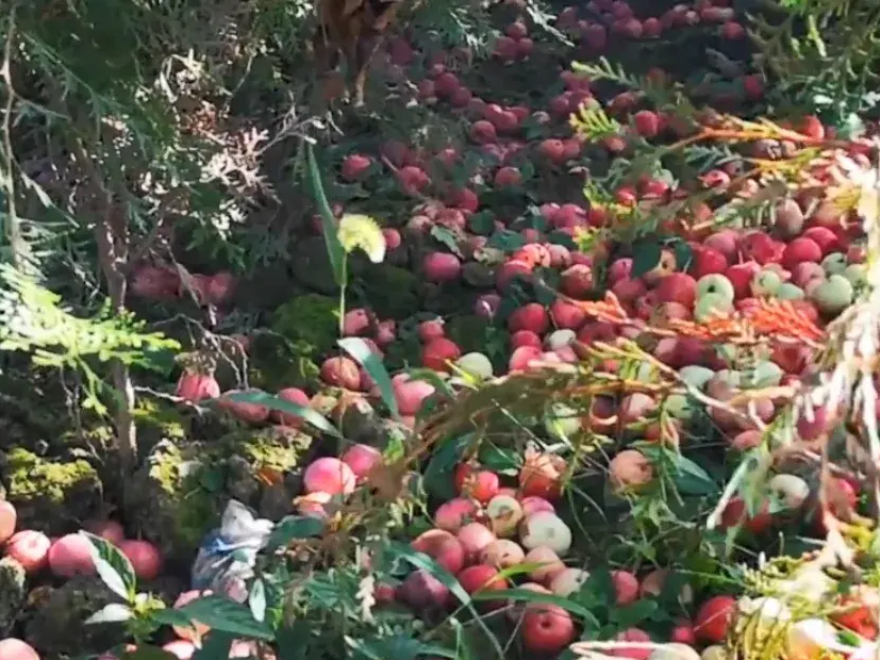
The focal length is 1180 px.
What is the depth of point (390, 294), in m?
1.943
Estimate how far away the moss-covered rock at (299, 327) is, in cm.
180.8
